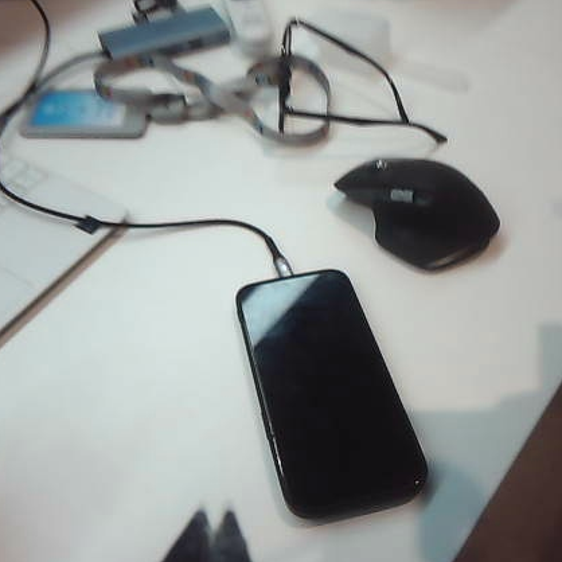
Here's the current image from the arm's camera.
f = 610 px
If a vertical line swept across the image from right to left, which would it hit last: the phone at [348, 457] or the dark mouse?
The phone
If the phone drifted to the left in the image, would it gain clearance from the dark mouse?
Yes
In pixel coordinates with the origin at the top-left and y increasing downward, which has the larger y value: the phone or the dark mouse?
The phone
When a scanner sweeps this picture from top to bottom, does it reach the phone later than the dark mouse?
Yes
